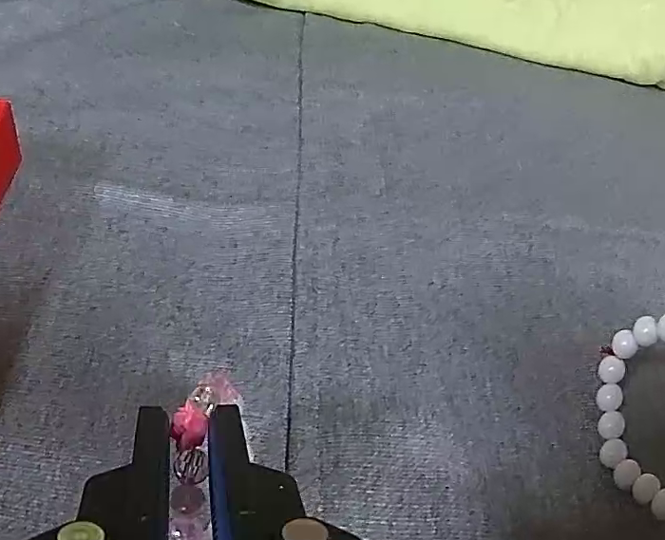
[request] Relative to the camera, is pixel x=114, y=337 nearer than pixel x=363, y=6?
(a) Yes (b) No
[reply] (a) Yes
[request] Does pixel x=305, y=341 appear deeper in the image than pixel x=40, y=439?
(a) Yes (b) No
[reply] (a) Yes
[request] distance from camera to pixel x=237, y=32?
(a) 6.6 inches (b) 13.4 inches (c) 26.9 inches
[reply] (b) 13.4 inches
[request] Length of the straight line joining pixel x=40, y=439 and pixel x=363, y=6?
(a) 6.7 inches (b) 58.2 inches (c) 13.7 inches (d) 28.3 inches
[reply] (c) 13.7 inches
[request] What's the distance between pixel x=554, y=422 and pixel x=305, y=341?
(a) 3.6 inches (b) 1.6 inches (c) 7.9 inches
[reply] (a) 3.6 inches
